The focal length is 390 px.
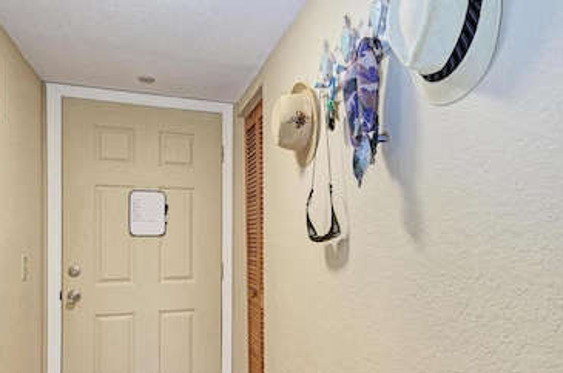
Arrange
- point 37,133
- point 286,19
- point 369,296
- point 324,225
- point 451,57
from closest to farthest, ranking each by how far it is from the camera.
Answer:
point 451,57 < point 369,296 < point 324,225 < point 286,19 < point 37,133

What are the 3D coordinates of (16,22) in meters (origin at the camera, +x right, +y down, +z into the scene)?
(-1.02, -0.62, 1.57)

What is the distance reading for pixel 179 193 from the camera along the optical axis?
7.52 feet

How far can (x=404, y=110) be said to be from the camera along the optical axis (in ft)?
2.82

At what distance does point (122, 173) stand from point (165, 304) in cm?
79

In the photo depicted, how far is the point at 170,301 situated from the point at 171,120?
1.06 metres

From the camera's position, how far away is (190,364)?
2220 millimetres

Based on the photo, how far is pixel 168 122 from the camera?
2320 mm

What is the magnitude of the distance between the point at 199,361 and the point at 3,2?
6.39 ft

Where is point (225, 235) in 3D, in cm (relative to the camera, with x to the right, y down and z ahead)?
(-34, 32, 236)

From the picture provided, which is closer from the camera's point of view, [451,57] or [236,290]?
[451,57]

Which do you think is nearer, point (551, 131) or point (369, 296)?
point (551, 131)

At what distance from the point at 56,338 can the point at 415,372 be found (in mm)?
1977

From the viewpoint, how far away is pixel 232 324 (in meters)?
2.31

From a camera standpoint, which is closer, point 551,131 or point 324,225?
point 551,131

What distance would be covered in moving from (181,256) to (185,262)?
47 mm

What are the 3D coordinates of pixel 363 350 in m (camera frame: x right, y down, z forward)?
(0.21, 0.43, 0.96)

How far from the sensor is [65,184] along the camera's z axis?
2.11m

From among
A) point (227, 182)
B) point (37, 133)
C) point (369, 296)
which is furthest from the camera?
point (227, 182)

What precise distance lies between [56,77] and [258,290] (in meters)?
1.54

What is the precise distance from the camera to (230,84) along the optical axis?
7.07 ft

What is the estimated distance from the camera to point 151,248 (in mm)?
2216

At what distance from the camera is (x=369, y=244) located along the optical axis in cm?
96
